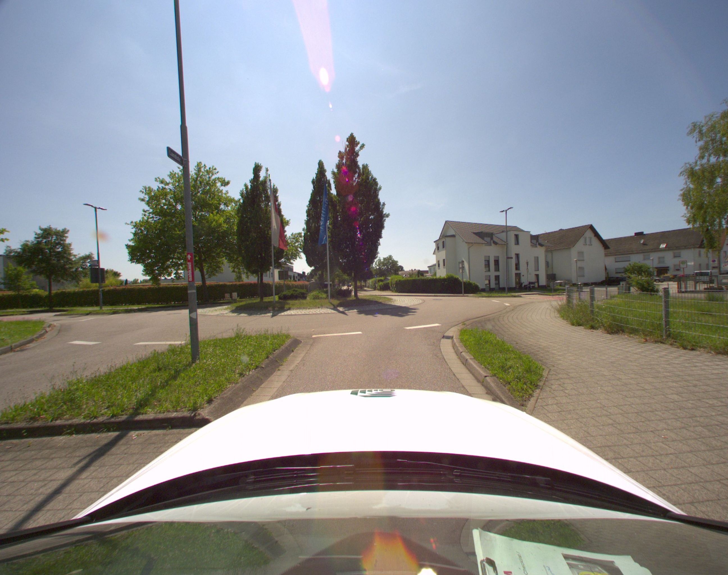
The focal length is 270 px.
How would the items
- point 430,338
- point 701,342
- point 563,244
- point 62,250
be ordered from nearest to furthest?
point 701,342, point 430,338, point 62,250, point 563,244

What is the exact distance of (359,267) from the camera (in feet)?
60.8

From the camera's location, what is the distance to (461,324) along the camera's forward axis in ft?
32.6

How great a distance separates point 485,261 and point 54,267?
48255 millimetres

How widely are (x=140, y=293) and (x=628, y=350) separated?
45.3 meters

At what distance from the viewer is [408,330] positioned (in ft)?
29.2

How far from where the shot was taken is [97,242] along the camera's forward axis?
21.3m

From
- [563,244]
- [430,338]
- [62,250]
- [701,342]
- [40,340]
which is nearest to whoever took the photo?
[701,342]

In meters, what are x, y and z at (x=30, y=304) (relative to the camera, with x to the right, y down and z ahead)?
(-41.45, 2.27, 33.33)

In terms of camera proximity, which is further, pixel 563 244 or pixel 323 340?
pixel 563 244

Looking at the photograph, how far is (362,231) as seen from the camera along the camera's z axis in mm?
19176

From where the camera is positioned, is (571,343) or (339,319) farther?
(339,319)

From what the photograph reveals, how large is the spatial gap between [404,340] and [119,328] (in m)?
12.4

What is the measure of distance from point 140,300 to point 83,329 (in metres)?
28.9

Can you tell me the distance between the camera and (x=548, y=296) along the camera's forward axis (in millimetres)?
26388

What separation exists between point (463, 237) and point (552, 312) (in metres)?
27.5

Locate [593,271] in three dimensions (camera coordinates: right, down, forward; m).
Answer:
(40.71, -2.48, 49.39)

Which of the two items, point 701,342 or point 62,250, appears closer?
point 701,342

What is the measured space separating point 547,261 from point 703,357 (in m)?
46.4

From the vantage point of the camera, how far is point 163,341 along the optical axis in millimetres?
8239

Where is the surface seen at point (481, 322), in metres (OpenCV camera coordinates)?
(3.99, 1.27, 9.68)

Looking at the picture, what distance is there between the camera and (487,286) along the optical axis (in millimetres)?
39297

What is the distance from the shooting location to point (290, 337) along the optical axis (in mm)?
7438
